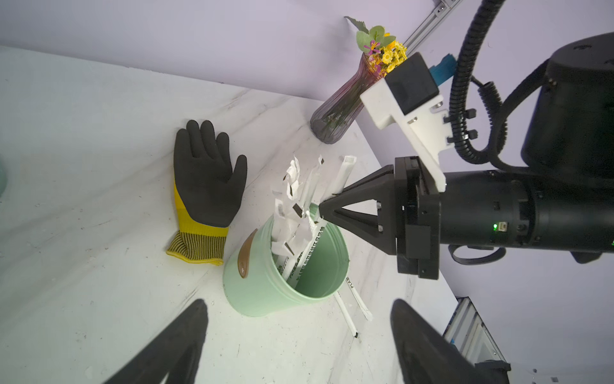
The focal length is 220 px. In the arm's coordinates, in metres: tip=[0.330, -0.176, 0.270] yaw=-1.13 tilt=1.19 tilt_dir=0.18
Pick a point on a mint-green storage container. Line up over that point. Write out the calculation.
Mint-green storage container: pixel (261, 293)
Where the gripper would land: (193, 343)
Error right in the image: about 0.040 m
Error up in the image: about 0.038 m
Image right, in the arm's axes = (cos(yaw), sin(yaw)) = (cos(-1.13), sin(-1.13)) = (0.427, -0.904)
Image up, in the arm's axes = (-sin(yaw), cos(yaw)) = (0.904, 0.427)
Move = error right * image right + error up * image up = 0.040 * (0.427, -0.904) + 0.038 * (0.904, 0.427) = (0.051, -0.020) m
New position = tip + move = (0.330, -0.176) + (0.051, -0.020) = (0.381, -0.196) m
Distance to move = sqrt(0.051^2 + (-0.020)^2) = 0.055 m
Lined up already (within 0.02 m)? 0.055 >= 0.02, so no
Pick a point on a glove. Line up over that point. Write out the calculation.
Glove: pixel (209, 188)
Where the gripper would land: (193, 343)
Error right in the image: about -0.032 m (measured in the arm's xy plane; from this camera angle, the point appears right of the landing spot)
Error up in the image: about 0.194 m
Image right, in the arm's axes = (cos(yaw), sin(yaw)) = (cos(-1.13), sin(-1.13)) = (0.427, -0.904)
Image up, in the arm's axes = (-sin(yaw), cos(yaw)) = (0.904, 0.427)
Move = error right * image right + error up * image up = -0.032 * (0.427, -0.904) + 0.194 * (0.904, 0.427) = (0.162, 0.112) m
New position = tip + move = (0.330, -0.176) + (0.162, 0.112) = (0.492, -0.064) m
Distance to move = sqrt(0.162^2 + 0.112^2) = 0.197 m
Lined up already (within 0.02 m)? 0.197 >= 0.02, so no
